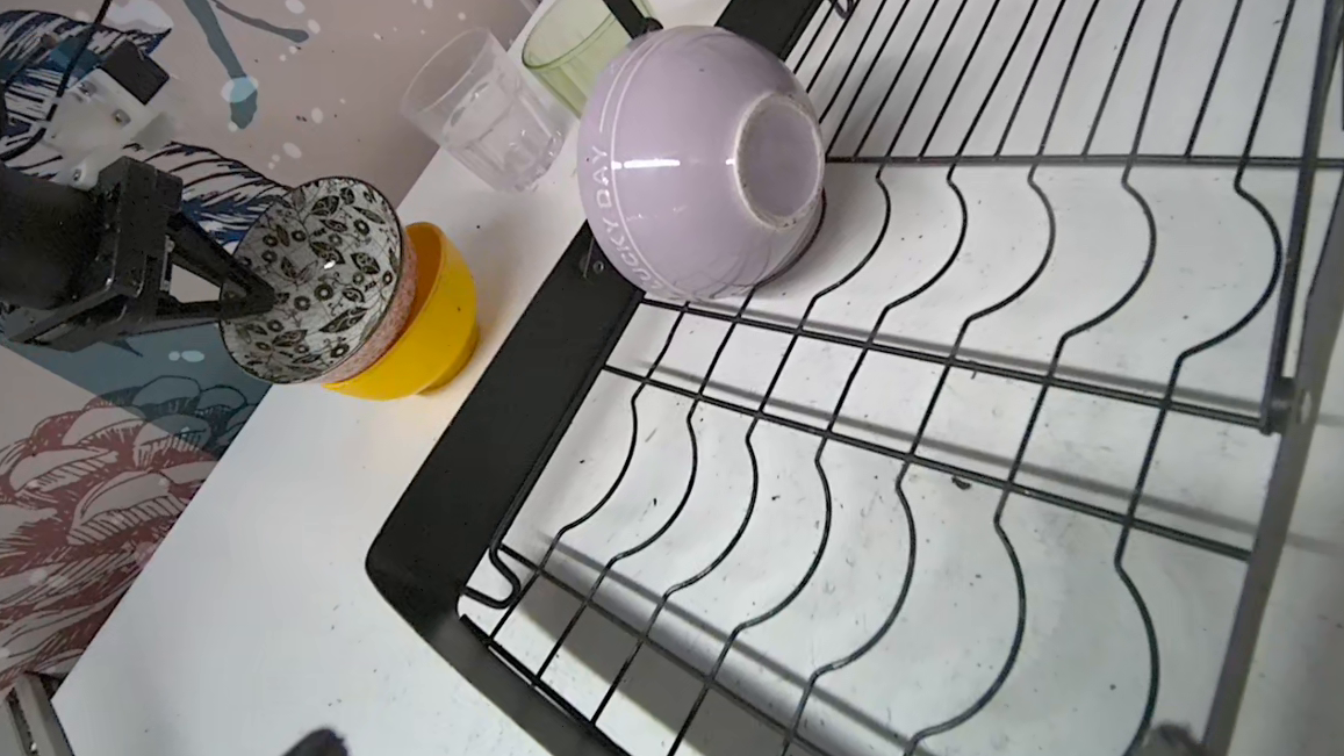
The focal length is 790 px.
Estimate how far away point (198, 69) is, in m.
0.647
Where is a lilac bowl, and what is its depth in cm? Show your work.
Location: (697, 134)
Edge pixels: (701, 27), (701, 297)
Size in the image = 297 − 27 = 270 px
Actual size ≈ 10.2 cm
Depth = focal length × actual size ÷ size in the image = 790 × 10.2 ÷ 270 = 29.8 cm
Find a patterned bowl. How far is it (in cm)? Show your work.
Location: (325, 250)
Edge pixels: (303, 381), (343, 176)
Size in the image = √((343 − 303)² + (381 − 176)²) = 209 px
Actual size ≈ 11.4 cm
Depth = focal length × actual size ÷ size in the image = 790 × 11.4 ÷ 209 = 43.1 cm
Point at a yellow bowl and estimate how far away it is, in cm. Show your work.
Location: (435, 346)
Edge pixels: (387, 398), (458, 252)
Size in the image = √((458 − 387)² + (398 − 252)²) = 162 px
Actual size ≈ 9.3 cm
Depth = focal length × actual size ÷ size in the image = 790 × 9.3 ÷ 162 = 45.4 cm
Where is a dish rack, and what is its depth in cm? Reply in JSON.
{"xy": [836, 545], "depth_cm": 27.6}
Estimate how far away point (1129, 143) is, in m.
0.297
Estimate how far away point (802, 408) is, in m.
0.317
